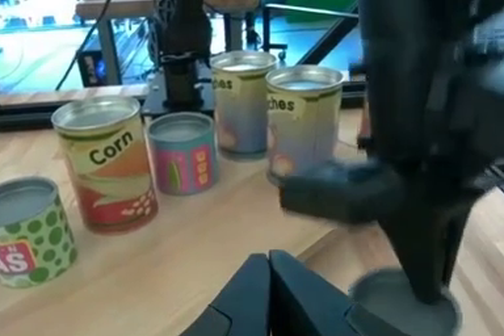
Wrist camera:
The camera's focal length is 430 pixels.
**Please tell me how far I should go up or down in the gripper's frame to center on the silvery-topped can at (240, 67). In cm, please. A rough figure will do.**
3 up

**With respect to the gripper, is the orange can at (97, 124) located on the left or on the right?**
left

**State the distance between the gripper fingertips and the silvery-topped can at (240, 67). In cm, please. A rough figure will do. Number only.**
33

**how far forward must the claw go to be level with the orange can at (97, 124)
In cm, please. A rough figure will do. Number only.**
22

